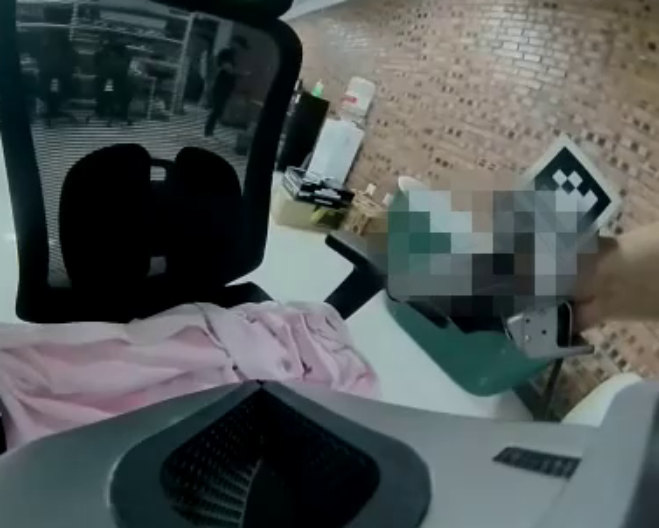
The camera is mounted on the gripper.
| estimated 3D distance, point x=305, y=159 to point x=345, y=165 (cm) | 63 |
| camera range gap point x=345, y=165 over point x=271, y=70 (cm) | 210 |
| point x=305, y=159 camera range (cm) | 291 |
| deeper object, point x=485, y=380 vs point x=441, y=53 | point x=441, y=53 |
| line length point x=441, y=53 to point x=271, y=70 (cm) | 224 |
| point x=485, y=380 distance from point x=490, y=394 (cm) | 19 |
